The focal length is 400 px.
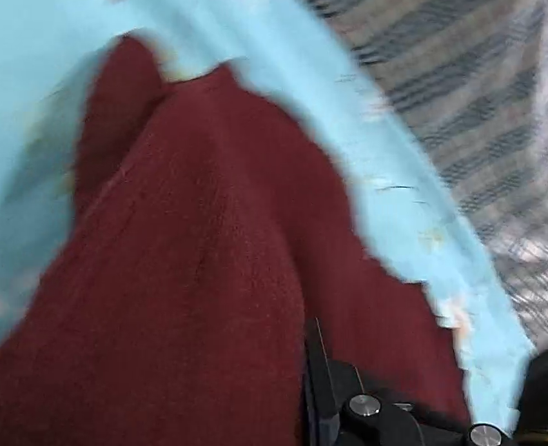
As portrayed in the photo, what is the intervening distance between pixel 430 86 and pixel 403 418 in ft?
1.518

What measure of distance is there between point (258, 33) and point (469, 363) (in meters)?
0.469

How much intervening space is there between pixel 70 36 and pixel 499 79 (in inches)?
19.10

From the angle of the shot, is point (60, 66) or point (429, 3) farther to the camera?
point (429, 3)

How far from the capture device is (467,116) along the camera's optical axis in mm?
479

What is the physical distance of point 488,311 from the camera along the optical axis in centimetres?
61.5

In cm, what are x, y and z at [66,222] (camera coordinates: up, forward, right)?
(0.0, 13.5, -7.8)

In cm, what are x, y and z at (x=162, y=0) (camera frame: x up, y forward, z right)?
(14.8, 22.9, -7.4)

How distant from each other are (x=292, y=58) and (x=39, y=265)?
287mm

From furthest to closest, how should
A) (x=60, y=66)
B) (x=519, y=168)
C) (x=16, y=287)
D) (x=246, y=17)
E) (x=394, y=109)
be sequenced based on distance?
(x=519, y=168)
(x=394, y=109)
(x=246, y=17)
(x=60, y=66)
(x=16, y=287)

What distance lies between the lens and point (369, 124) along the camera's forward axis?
42.6cm

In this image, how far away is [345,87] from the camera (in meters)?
0.402

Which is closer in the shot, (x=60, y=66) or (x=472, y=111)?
(x=60, y=66)

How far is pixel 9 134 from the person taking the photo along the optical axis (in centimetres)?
12.5

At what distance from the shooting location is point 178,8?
0.784 feet

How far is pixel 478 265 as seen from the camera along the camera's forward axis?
0.609m

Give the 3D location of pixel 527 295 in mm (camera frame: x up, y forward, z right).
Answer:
(-161, 750, 567)

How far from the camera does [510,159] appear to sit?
0.529 meters

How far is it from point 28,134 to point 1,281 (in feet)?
0.194

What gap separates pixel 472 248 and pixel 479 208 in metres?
0.068

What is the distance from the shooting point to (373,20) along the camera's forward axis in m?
0.403

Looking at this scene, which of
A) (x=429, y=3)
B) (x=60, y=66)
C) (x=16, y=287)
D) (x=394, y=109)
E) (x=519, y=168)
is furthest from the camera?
(x=519, y=168)

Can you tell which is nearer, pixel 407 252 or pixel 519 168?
pixel 407 252
